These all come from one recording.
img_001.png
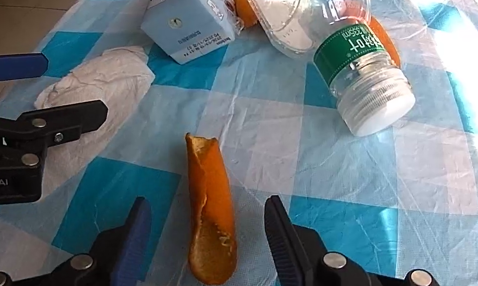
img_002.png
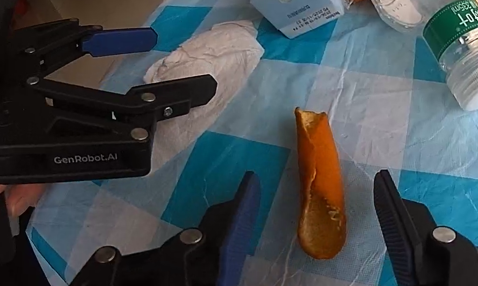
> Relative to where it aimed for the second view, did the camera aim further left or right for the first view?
right
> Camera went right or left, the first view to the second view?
left
